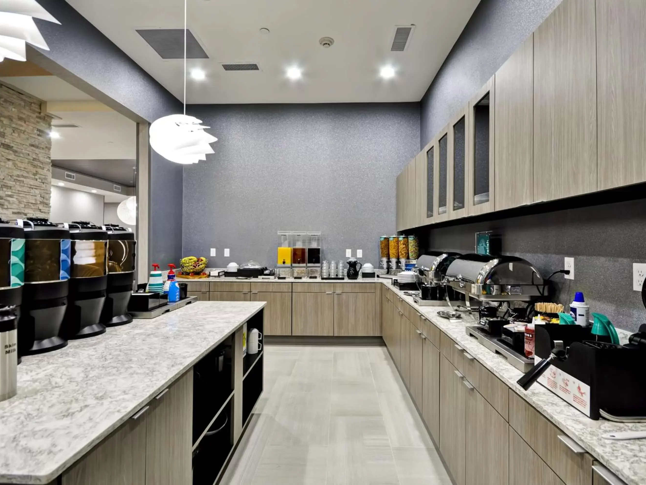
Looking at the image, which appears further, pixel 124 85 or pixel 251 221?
pixel 251 221

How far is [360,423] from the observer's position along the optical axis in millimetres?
2497

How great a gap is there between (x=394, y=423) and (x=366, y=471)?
23.1 inches

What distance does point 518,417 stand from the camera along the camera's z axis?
1.10 metres

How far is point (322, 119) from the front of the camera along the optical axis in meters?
5.01

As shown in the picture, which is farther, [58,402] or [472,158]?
[472,158]

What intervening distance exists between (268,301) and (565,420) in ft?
12.4

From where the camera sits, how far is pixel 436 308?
8.01 feet

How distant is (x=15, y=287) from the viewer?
1.23 metres

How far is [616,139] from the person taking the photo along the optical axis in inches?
39.7

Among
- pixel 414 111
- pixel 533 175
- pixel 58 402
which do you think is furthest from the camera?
pixel 414 111

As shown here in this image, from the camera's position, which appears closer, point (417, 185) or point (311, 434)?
point (311, 434)

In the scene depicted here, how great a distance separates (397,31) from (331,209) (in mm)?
2384

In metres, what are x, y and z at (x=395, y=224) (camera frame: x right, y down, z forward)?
(1.06, -0.27, 4.91)

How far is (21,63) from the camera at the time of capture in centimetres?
375

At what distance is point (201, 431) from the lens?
1589 millimetres

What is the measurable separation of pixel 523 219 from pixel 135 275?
4210 mm

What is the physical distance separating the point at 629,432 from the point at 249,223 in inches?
184

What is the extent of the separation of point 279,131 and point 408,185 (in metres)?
2.18

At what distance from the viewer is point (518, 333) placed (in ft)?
4.44

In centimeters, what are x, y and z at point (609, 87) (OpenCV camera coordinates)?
(90, -49, 103)

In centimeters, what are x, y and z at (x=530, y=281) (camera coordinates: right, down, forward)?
(109, 21, 174)

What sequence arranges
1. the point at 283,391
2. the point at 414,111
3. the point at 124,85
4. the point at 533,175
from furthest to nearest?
the point at 414,111
the point at 124,85
the point at 283,391
the point at 533,175
